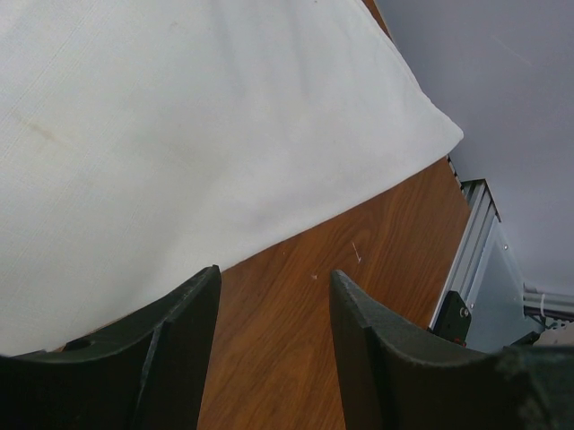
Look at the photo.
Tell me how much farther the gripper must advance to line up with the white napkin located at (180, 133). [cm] 11.5
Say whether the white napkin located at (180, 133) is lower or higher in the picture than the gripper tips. higher
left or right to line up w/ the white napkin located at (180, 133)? left
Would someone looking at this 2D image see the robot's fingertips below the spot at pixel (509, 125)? yes
